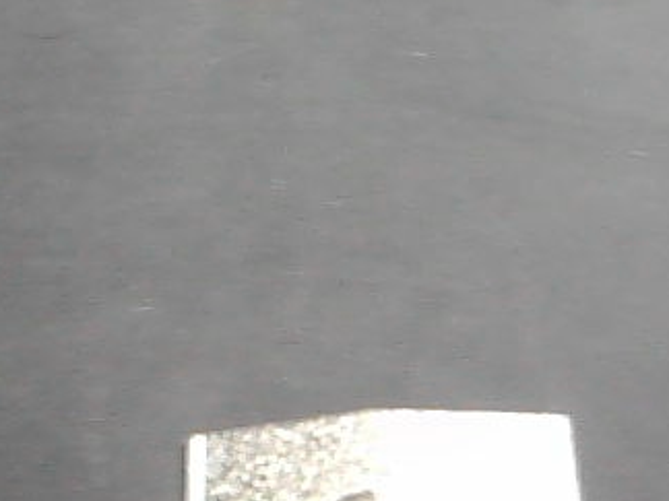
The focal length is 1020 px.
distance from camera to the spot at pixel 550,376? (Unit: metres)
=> Around 0.50m.
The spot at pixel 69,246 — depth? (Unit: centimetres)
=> Around 56cm.
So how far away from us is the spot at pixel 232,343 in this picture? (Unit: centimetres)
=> Around 51cm.
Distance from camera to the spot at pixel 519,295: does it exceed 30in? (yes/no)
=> No.
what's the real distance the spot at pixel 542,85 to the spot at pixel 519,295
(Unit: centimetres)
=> Around 21cm.
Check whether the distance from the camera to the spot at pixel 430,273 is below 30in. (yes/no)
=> Yes.
